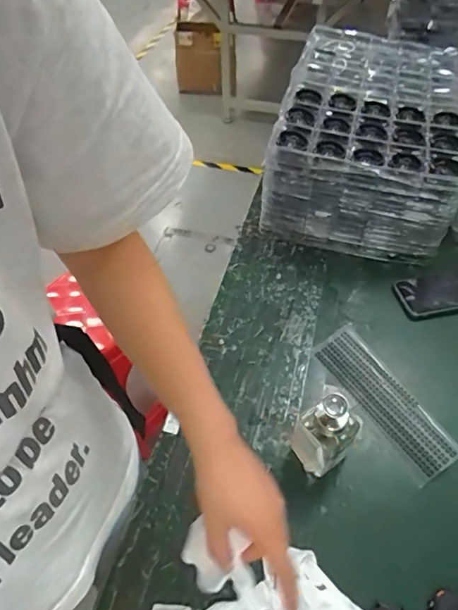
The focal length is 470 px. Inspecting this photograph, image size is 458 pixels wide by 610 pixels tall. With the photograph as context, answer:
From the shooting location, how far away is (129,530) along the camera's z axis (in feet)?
1.697

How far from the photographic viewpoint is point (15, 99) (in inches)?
9.90

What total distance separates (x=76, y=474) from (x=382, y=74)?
87.6 cm

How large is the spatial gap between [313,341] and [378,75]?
0.560 metres

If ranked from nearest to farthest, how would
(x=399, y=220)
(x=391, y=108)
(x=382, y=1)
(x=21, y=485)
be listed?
(x=21, y=485)
(x=399, y=220)
(x=391, y=108)
(x=382, y=1)

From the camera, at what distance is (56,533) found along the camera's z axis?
0.397 meters

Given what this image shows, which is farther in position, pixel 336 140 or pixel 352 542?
pixel 336 140

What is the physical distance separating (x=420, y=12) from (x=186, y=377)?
102.4 centimetres

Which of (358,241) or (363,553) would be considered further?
(358,241)

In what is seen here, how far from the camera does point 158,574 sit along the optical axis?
48.8 centimetres

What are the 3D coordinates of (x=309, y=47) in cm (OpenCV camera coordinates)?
(16.2, -51.4, 94.4)

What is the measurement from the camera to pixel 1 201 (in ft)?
0.865

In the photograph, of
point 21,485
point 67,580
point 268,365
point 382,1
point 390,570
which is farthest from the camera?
point 382,1

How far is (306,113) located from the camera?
2.587 feet

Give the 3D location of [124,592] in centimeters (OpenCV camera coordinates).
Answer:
(-10.5, 29.1, 47.7)

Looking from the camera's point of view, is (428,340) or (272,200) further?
(272,200)

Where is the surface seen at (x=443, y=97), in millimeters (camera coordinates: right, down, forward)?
(399, -385, 865)

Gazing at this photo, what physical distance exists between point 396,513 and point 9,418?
43.8 cm

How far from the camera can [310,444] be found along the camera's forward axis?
0.522 meters

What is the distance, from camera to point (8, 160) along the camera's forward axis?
0.251 meters

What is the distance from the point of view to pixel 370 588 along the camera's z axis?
0.472m

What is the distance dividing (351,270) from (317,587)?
1.584 feet

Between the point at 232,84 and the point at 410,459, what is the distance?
2.547 metres
